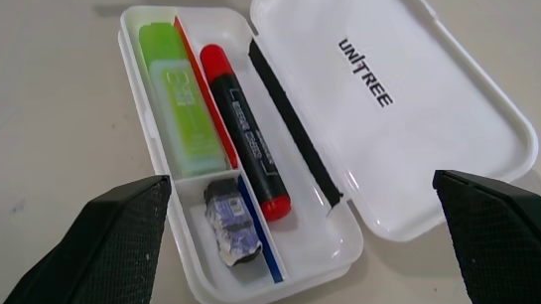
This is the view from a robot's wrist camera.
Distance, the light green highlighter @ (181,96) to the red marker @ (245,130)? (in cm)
approximately 4.3 cm
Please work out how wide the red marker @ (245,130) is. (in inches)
approximately 0.7 in
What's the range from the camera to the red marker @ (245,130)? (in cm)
approximately 22.5 cm
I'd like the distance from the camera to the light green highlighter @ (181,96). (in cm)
approximately 22.7 cm
